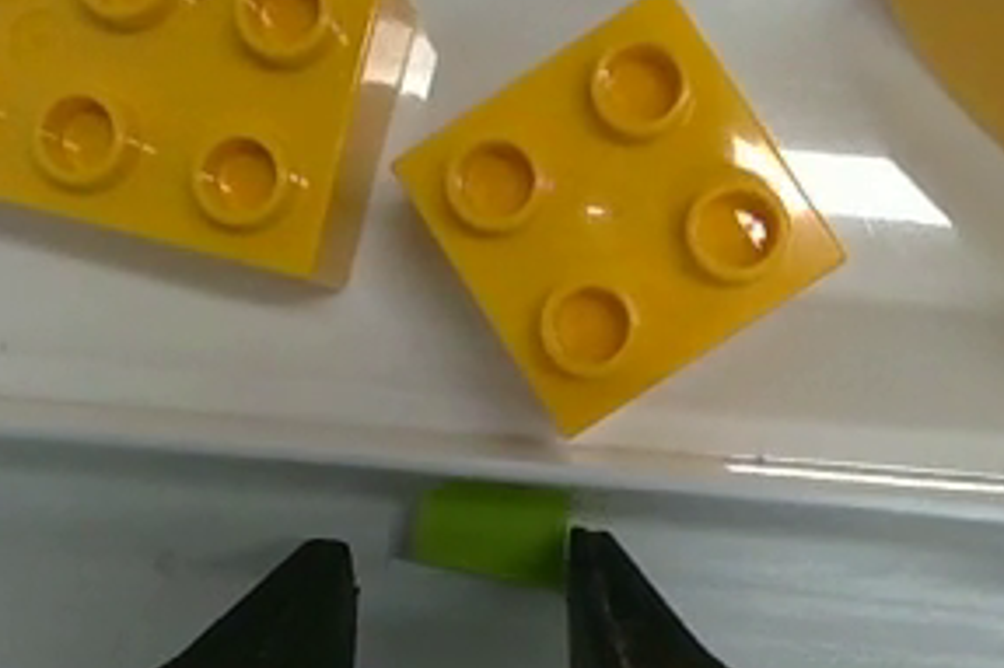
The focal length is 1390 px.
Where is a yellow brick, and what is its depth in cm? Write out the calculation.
Pixel: (613, 204)
Opposite edges: (477, 304), (759, 120)
Apparent size = √((759 − 477)² + (304 − 120)²) = 337 px
Physical size ≈ 3.1 cm
Depth = focal length × physical size / apparent size = 1390 × 3.1 / 337 = 12.8 cm
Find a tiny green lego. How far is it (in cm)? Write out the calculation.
Pixel: (505, 533)
Opposite edges: (484, 576), (494, 482)
Apparent size = √((494 − 484)² + (576 − 482)²) = 95 px
Physical size ≈ 1.0 cm
Depth = focal length × physical size / apparent size = 1390 × 1.0 / 95 = 14.6 cm
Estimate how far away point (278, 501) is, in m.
0.156
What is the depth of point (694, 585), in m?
0.153
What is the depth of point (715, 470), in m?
0.144
